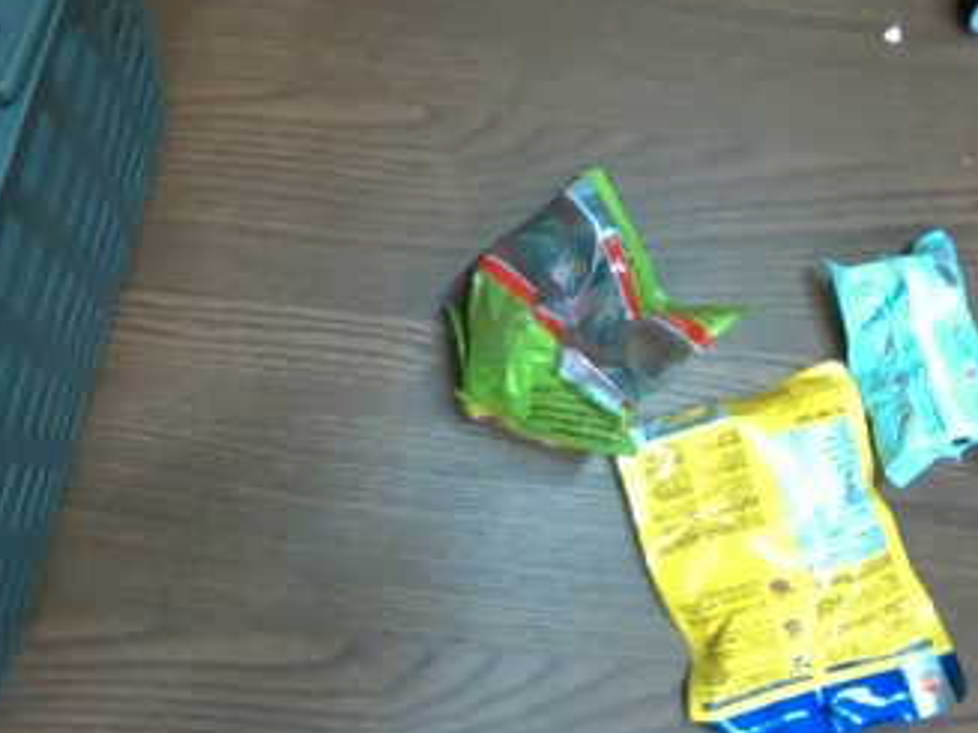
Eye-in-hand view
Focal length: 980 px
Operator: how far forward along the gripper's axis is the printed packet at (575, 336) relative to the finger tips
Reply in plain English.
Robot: About 33.3 cm.
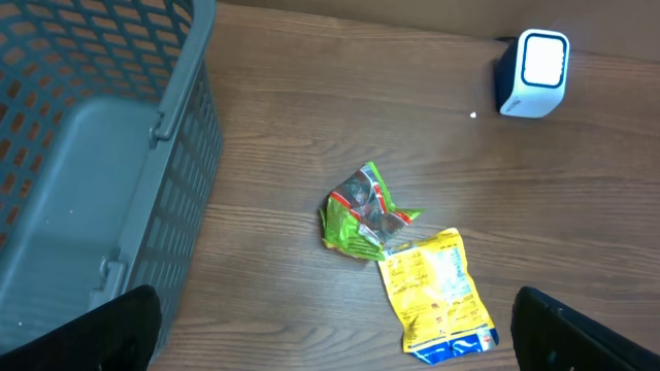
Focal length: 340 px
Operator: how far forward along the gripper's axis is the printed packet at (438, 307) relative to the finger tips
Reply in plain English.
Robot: About 28.2 cm.
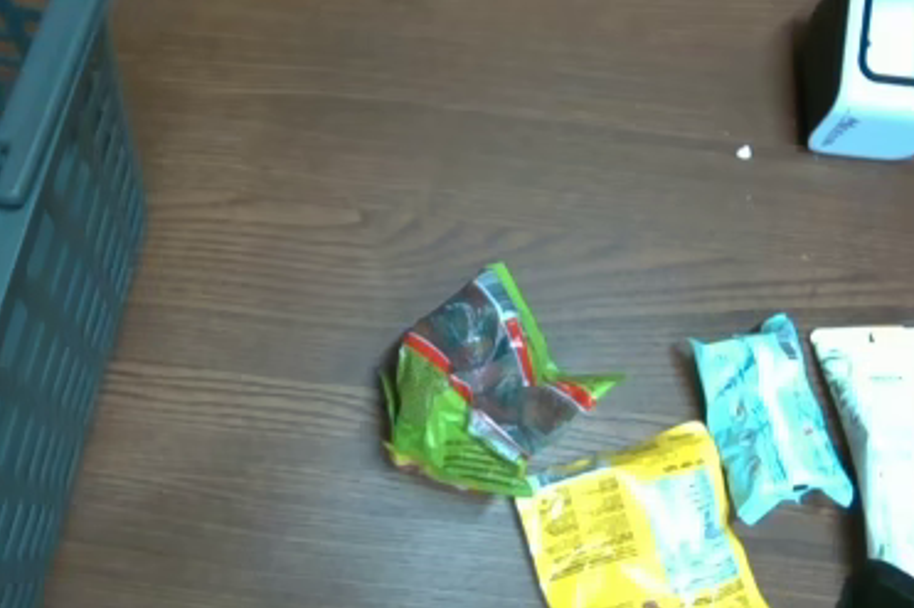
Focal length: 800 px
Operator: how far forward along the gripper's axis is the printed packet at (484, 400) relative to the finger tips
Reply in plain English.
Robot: About 33.5 cm.
